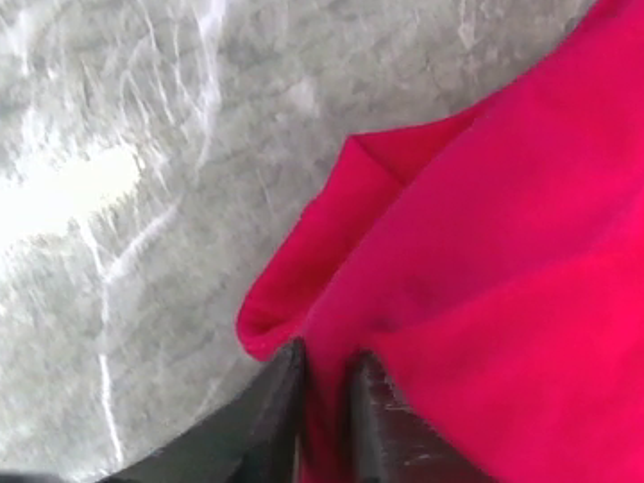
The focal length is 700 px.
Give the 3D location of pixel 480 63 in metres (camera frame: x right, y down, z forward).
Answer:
(0.049, -0.054, 0.216)

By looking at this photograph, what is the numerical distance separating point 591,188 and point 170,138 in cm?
11.8

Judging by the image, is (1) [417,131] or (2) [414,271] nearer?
(2) [414,271]

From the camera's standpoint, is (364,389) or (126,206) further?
(126,206)

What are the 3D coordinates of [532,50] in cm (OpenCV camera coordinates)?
(6.6, -5.9, 21.8)

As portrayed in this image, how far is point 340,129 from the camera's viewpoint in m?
0.209

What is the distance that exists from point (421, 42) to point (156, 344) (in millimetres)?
119

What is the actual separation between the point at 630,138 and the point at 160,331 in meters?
0.144

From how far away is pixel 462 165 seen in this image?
0.604 feet

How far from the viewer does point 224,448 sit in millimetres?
89

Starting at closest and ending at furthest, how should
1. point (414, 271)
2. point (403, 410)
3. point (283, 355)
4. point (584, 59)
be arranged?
point (403, 410), point (283, 355), point (414, 271), point (584, 59)

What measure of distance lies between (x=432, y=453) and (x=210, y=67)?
14.4 cm

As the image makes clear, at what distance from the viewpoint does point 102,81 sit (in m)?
0.197

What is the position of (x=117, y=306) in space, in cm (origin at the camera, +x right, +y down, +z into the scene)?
(-5.8, 1.9, 20.1)

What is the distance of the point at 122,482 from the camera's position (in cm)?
7.8

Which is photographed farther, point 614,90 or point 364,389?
point 614,90

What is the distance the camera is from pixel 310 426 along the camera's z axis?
5.65 inches

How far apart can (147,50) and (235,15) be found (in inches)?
1.04

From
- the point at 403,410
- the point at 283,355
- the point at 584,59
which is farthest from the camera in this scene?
the point at 584,59

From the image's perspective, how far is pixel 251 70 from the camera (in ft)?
0.668

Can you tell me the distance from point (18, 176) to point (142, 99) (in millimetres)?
39

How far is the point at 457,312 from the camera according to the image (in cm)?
18.4

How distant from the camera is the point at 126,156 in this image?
0.199 meters
